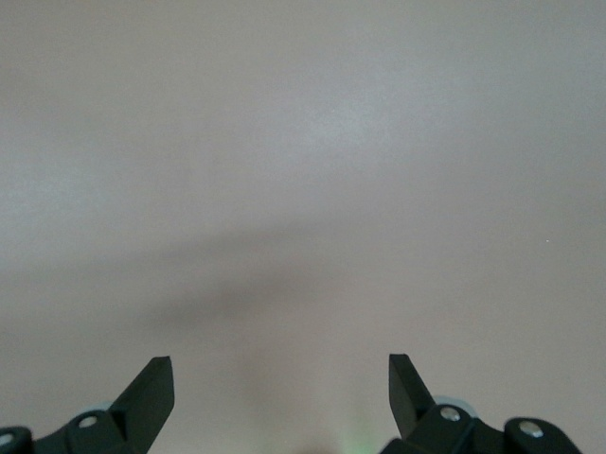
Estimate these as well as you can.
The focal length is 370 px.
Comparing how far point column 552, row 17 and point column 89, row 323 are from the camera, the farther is point column 89, row 323.
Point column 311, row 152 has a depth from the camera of 61.0 centimeters.
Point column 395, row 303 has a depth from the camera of 64.6 centimeters.
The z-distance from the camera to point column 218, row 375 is 67.3 centimeters.
